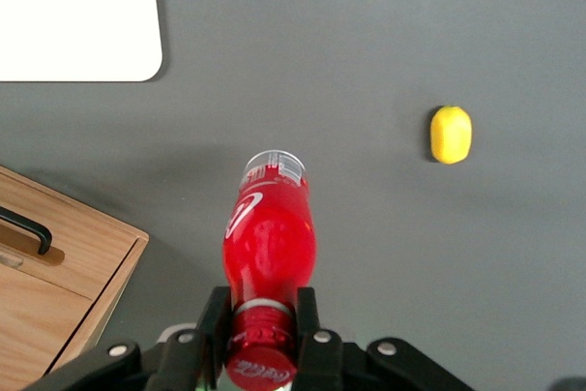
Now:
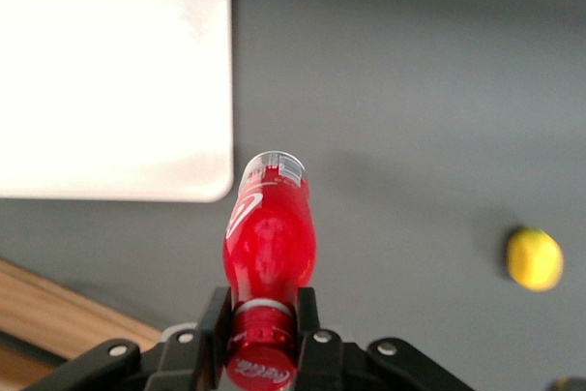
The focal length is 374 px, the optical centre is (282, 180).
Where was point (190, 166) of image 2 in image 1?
[124, 50]
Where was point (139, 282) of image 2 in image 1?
[89, 168]
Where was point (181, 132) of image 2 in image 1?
[113, 14]
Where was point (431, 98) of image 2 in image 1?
out of view
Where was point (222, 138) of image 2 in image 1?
[152, 20]
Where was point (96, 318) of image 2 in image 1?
[50, 200]
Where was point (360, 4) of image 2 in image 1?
out of view
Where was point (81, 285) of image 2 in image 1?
[37, 172]
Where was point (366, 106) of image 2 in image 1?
out of view
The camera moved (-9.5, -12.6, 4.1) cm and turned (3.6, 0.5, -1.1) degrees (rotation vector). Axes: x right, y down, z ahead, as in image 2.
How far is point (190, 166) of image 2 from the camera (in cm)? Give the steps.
In image 1: (124, 50)
Lens distortion: small
With the camera's turn undone = (124, 50) rotated by (-3.6, -0.5, 1.1) degrees = (126, 72)
Disparity in y = 72 - 166 = -94 px
Pixels from centre = 72 - 180 = -108 px
Depth = (focal length * move down - pixels from centre * move ahead) / disparity = (374 * (-12.6) - (-108) * 4.1) / (-94) = (-4712.4 - (-442.8)) / (-94) = -4269.6 / (-94) = 45.4 cm
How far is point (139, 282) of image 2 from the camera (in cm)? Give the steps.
In image 1: (89, 168)
Lens distortion: small
With the camera's turn undone = (89, 168) rotated by (-3.6, -0.5, 1.1) degrees = (85, 188)
Disparity in y = 188 - 282 = -94 px
Pixels from centre = 188 - 180 = 8 px
Depth = (focal length * move down - pixels from centre * move ahead) / disparity = (374 * (-12.6) - 8 * 4.1) / (-94) = (-4712.4 - 32.8) / (-94) = -4745.2 / (-94) = 50.5 cm
